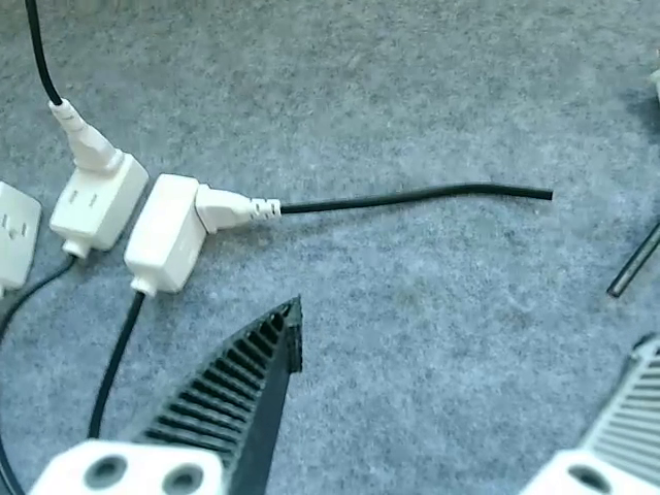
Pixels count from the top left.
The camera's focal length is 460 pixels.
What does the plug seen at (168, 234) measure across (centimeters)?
3.2 cm
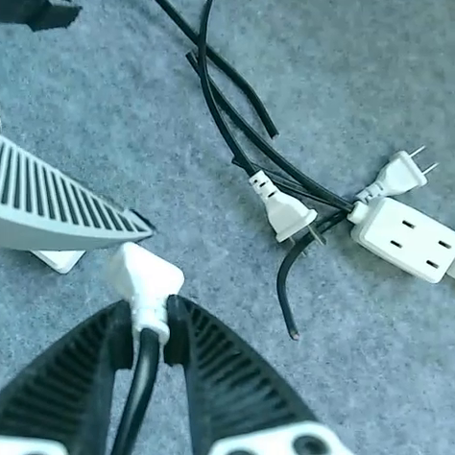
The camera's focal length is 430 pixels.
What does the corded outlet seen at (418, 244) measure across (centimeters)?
3.0 cm
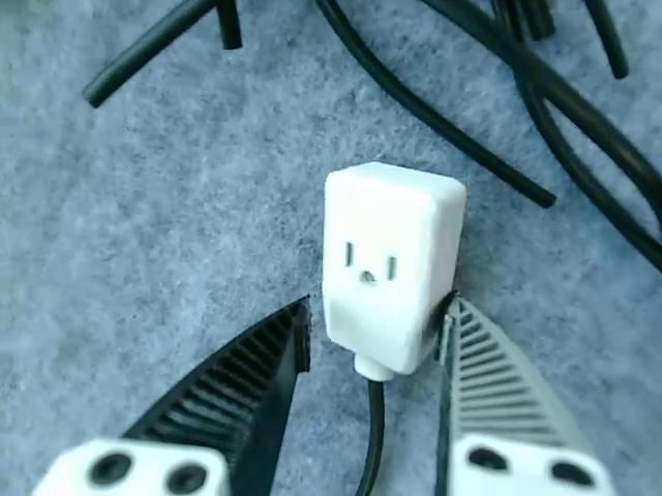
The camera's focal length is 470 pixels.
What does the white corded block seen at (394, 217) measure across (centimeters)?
3.3 cm
